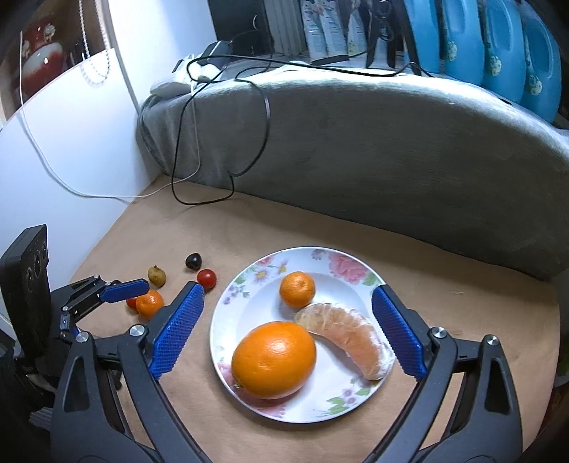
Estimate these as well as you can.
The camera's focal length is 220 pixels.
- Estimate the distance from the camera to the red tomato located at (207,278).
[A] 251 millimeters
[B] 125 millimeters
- A
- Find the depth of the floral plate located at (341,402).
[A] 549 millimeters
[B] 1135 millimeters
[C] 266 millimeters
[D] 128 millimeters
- D
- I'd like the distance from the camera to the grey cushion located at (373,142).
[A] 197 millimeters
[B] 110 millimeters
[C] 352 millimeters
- A
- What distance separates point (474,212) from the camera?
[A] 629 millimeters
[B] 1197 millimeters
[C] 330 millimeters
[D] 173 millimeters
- D
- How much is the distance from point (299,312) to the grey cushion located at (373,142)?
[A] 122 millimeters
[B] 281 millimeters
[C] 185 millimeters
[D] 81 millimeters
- C
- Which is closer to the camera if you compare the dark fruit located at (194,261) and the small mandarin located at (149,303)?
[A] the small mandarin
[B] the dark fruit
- A
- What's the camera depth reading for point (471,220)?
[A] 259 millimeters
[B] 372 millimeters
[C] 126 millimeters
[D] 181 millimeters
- D
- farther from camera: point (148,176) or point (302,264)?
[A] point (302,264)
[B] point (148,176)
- B
